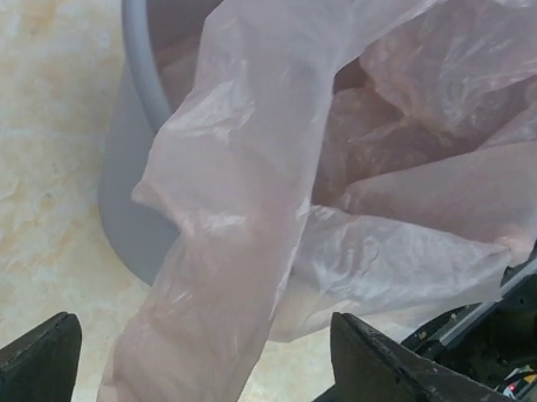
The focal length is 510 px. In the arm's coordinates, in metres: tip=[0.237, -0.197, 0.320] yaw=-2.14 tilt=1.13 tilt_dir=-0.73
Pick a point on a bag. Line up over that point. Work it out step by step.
Bag: pixel (355, 151)
Spot straight below the gripper: (197, 323)
Error right in the image ≈ 0.144 m
Error up in the image ≈ 0.126 m
Image right, in the arm's axes = (cos(yaw), sin(yaw)) = (cos(-2.14), sin(-2.14)) = (-0.539, -0.842)
Image up, in the arm's axes = (-sin(yaw), cos(yaw)) = (0.842, -0.539)
Move = error right × image right + error up × image up = 0.144 × (-0.539, -0.842) + 0.126 × (0.842, -0.539) = (0.028, -0.189) m
Target = tip + move = (0.237, -0.197) + (0.028, -0.189) = (0.265, -0.386) m
Distance to move = √(0.028² + (-0.189)²) = 0.191 m
Lined up to begin with (within 0.02 m)? 0.191 ≥ 0.02, so no
